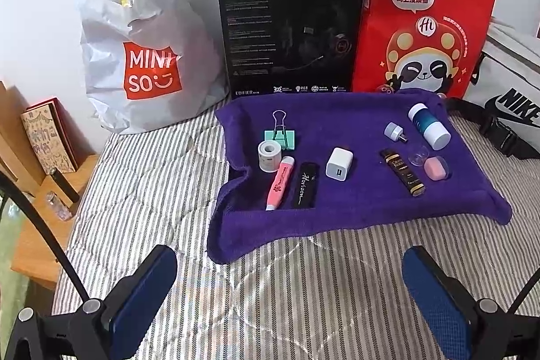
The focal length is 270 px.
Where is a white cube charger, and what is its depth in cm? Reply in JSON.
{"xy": [339, 164], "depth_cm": 32.0}
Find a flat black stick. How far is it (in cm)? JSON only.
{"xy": [304, 184], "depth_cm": 31.9}
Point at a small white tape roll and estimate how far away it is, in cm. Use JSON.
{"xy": [270, 154], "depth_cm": 32.6}
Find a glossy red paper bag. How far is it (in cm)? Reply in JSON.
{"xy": [422, 26], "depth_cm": 34.2}
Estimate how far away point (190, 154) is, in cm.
37.7
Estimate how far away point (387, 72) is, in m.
0.401
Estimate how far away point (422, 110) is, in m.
0.382
